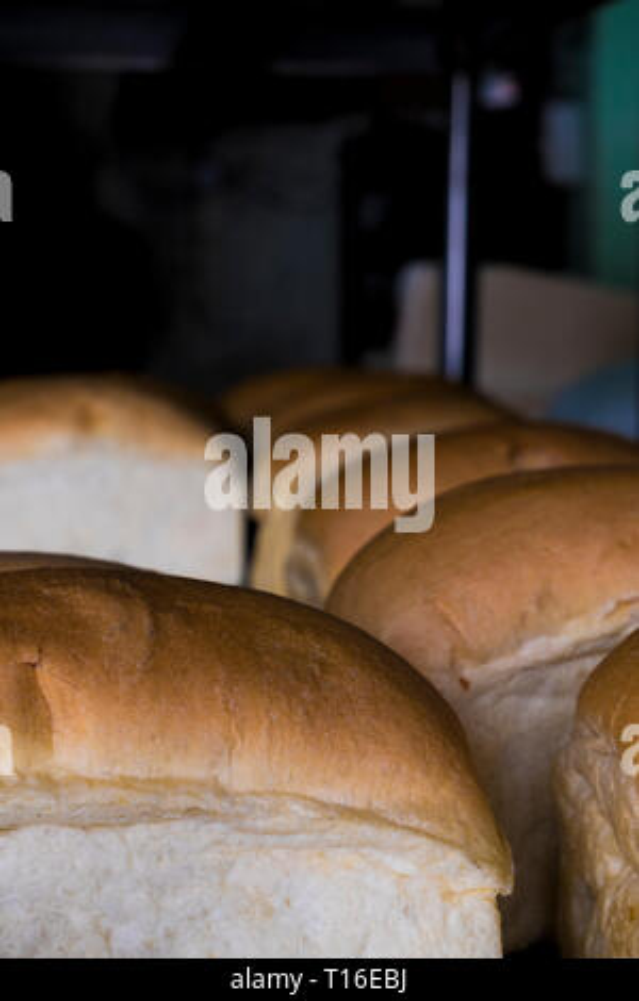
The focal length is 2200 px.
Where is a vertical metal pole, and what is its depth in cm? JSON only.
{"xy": [459, 237], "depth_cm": 224.6}
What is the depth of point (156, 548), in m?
1.889
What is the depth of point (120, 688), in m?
1.180
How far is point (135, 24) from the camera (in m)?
2.208
